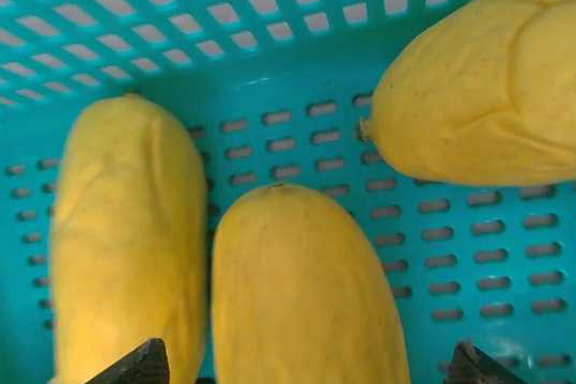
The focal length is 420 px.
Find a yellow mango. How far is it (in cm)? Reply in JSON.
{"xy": [312, 367], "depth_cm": 9.9}
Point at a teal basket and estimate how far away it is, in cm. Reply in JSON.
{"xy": [267, 58], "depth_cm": 12.9}
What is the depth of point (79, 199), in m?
0.114
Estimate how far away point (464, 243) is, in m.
0.134
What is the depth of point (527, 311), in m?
0.134
